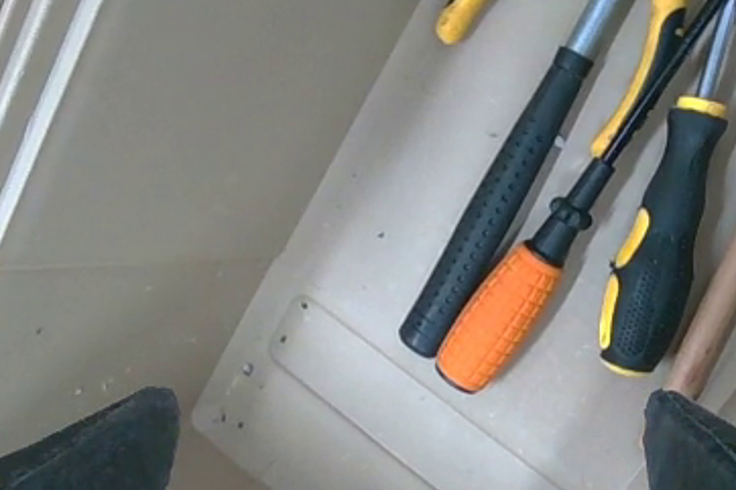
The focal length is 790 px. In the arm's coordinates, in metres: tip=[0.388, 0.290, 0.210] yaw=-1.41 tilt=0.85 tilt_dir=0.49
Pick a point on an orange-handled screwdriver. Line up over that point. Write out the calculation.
Orange-handled screwdriver: at (513, 297)
Spot straight below the gripper: (582, 324)
Offset right in the image ≈ -0.022 m
Offset up in the image ≈ 0.012 m
Image right, in the arm's axes = (cos(yaw), sin(yaw)) = (cos(-1.41), sin(-1.41)) = (0.160, -0.987)
Image up, in the arm's axes = (-sin(yaw), cos(yaw)) = (0.987, 0.160)
Move = offset right · image right + offset up · image up = -0.022 · (0.160, -0.987) + 0.012 · (0.987, 0.160) = (0.008, 0.024) m
Target = tip + move = (0.388, 0.290) + (0.008, 0.024) = (0.396, 0.314) m
Length of the move = √(0.008² + 0.024²) = 0.025 m
Lined up before the move (within 0.02 m)? 0.025 ≥ 0.02, so no
